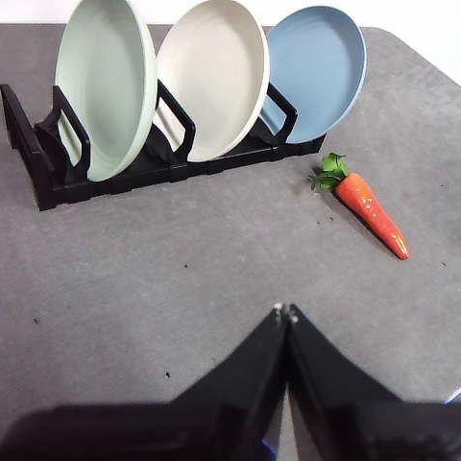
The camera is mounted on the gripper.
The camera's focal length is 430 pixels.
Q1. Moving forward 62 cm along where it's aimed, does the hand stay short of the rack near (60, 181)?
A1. no

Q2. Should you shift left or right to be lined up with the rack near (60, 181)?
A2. The answer is left.

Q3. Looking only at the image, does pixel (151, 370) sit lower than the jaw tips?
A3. Yes.

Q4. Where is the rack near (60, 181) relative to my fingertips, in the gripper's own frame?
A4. Shift 24.0 cm to the left, 4.3 cm down and 34.1 cm forward.

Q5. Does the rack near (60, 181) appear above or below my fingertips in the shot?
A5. The rack near (60, 181) appears above the fingertips in the shot.

